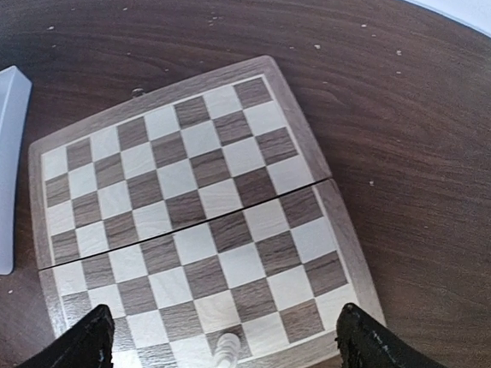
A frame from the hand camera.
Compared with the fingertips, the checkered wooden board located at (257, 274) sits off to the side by 2.7 cm right.
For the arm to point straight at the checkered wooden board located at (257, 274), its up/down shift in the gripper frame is 7.6 cm down.
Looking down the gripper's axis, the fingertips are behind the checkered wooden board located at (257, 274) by 10.5 cm.
